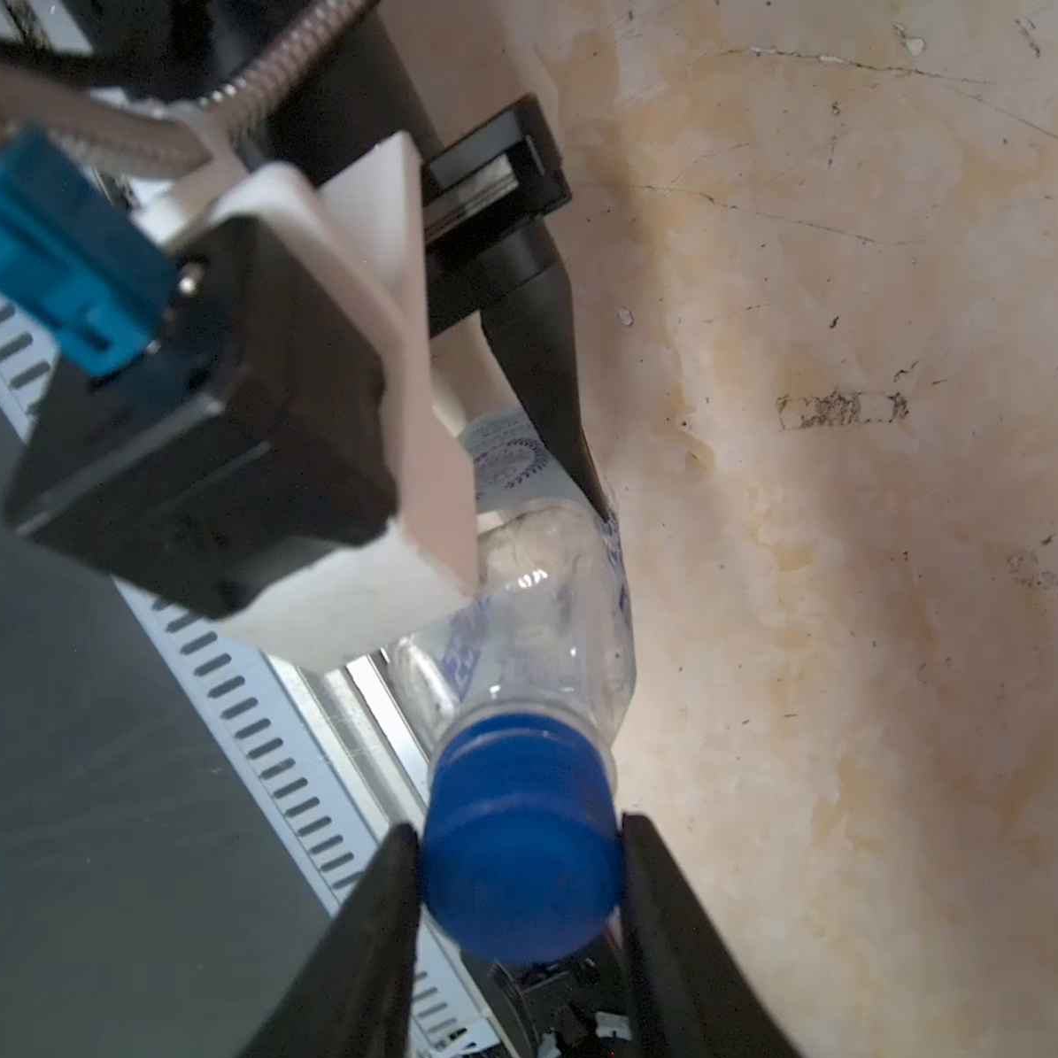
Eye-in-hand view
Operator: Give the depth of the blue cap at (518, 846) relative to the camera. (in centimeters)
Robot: Around 8.4 cm.
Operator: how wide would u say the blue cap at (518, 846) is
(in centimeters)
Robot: I'd estimate 2.8 cm.
